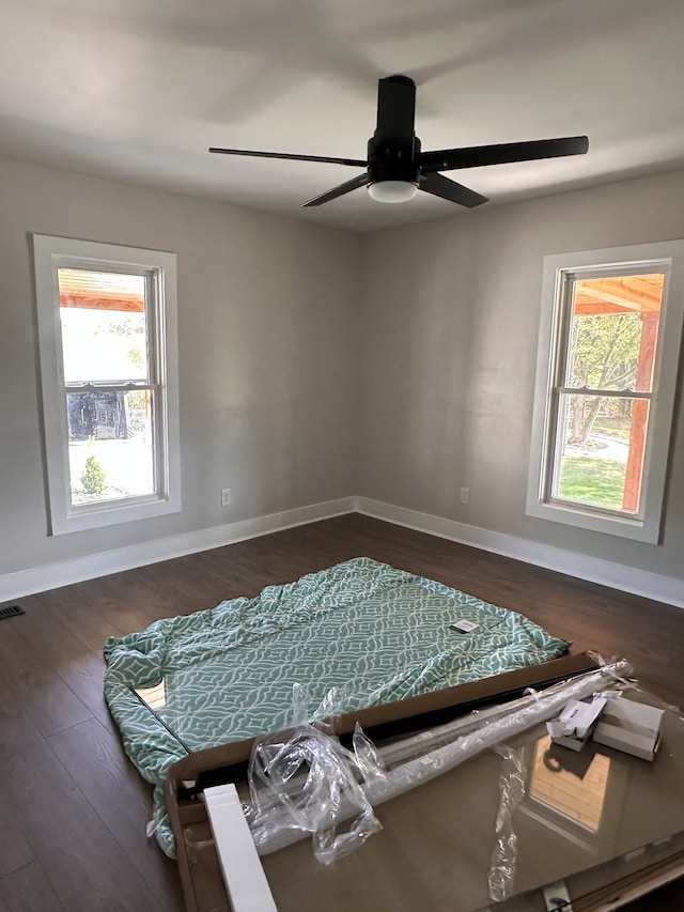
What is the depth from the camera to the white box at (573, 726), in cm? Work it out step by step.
Edges: (597, 694), (570, 749)
Actual size across the view ≈ 19.5 cm
Size in the image = √((597 − 570)² + (749 − 694)²) = 61 px
Focal length ≈ 580 px
Depth = focal length × actual size ÷ size in the image = 580 × 19.5 ÷ 61 = 185.4 cm
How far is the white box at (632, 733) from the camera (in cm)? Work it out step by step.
Edges: (599, 716), (660, 737)
Actual size across the view ≈ 20.2 cm
Size in the image = √((660 − 599)² + (737 − 716)²) = 65 px
Depth = focal length × actual size ÷ size in the image = 580 × 20.2 ÷ 65 = 180.2 cm
